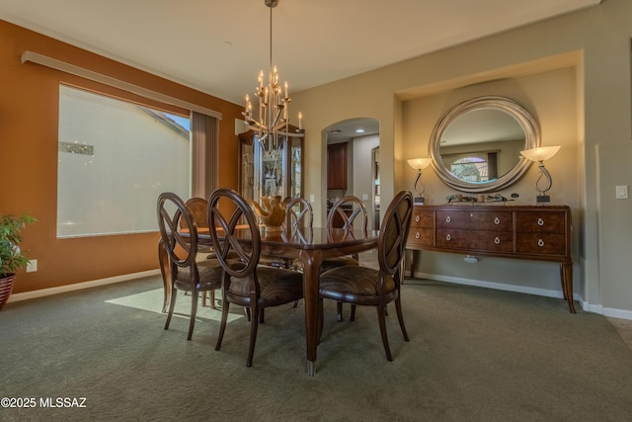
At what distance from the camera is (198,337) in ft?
6.98

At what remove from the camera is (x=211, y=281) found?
2.17 m

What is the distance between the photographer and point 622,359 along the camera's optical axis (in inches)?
71.6

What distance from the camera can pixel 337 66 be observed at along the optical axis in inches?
155

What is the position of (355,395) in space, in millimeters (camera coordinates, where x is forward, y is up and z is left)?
(1466, -904, -191)

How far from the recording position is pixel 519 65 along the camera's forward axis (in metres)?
3.08

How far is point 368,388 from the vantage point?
1522mm

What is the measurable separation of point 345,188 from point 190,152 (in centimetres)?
332

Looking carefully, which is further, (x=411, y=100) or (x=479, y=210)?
(x=411, y=100)

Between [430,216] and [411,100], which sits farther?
[411,100]

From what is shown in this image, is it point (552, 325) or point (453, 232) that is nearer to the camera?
point (552, 325)

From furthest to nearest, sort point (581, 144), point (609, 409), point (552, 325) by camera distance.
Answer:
point (581, 144)
point (552, 325)
point (609, 409)

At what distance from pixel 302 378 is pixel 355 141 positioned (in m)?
5.59

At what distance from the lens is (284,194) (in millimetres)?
4711

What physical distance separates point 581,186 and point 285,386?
3235mm

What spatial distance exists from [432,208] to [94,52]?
13.9 ft

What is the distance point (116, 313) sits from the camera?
8.51 ft

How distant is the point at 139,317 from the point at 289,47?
3159mm

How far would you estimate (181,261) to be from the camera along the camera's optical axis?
2.18 m

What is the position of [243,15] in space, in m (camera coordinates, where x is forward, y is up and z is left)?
(2.85, 1.86, 0.69)

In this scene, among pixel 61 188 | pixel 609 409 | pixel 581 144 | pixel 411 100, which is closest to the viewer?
pixel 609 409

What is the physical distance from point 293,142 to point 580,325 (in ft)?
12.8

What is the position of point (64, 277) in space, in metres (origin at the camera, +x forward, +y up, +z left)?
(3.30, -0.73, 2.77)
